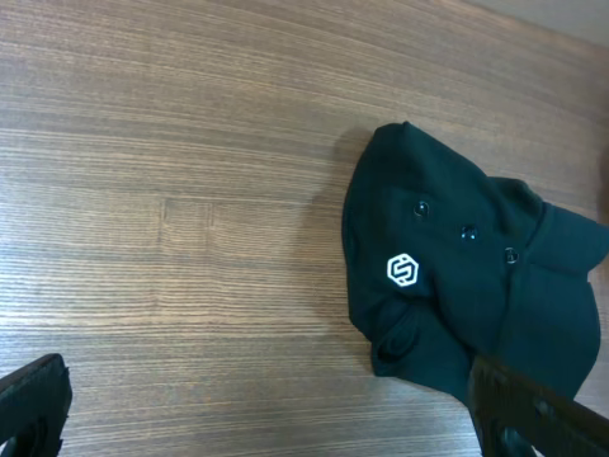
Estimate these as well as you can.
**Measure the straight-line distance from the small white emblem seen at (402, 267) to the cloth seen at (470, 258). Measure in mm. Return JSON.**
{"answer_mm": 52}

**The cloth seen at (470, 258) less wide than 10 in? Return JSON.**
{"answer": true}

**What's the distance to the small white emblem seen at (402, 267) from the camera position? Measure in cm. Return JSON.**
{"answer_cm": 30.9}

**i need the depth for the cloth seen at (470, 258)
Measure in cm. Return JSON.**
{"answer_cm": 30.9}

